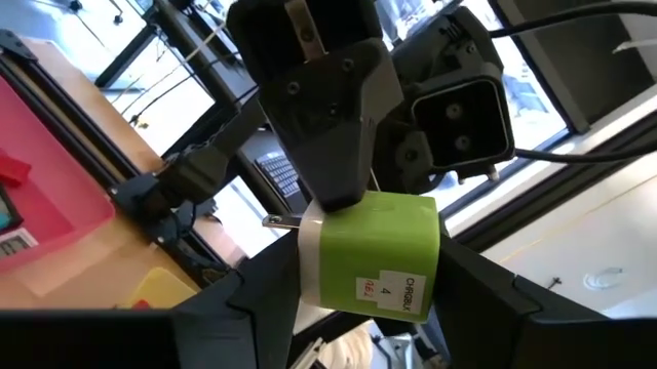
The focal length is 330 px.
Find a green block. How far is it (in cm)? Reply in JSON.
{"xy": [372, 252], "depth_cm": 9.4}
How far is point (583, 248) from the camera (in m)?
2.706
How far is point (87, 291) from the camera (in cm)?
43.1
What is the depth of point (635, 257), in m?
2.603
